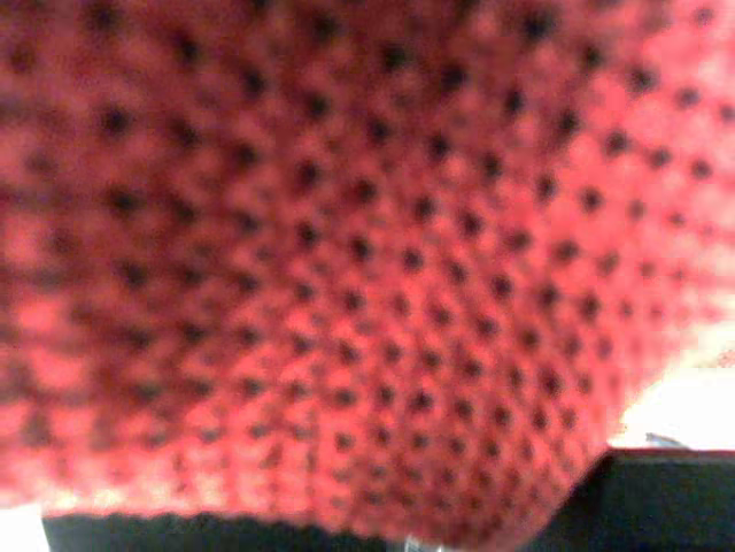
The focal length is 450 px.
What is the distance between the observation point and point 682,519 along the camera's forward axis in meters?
0.035

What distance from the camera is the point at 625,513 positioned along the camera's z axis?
1.38 inches

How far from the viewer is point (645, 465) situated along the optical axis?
0.034 metres
